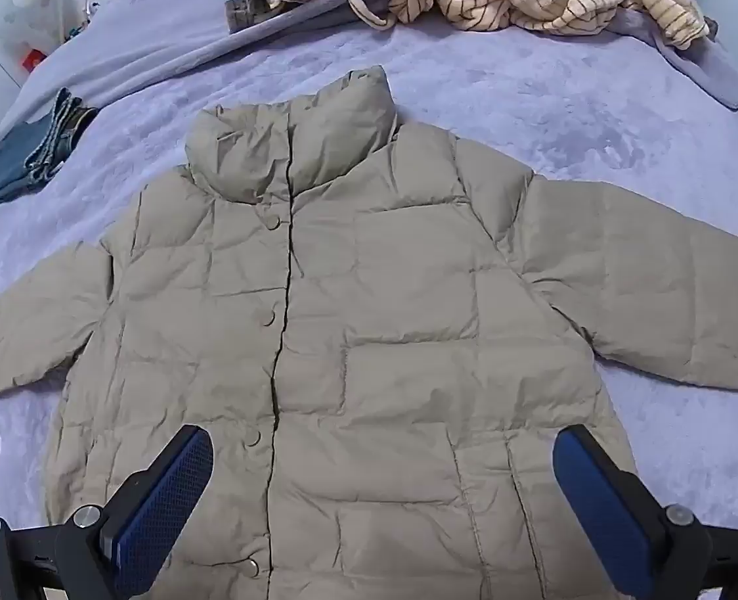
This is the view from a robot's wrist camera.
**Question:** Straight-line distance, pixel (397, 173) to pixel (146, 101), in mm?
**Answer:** 518 millimetres

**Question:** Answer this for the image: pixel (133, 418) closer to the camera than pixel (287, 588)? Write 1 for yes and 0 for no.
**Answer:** 0

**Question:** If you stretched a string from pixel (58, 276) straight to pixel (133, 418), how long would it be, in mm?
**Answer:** 242 millimetres

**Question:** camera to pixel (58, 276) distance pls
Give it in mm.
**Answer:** 406 millimetres

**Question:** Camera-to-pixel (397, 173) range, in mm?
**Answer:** 360 millimetres

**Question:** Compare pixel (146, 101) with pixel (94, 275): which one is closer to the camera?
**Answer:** Pixel (94, 275)

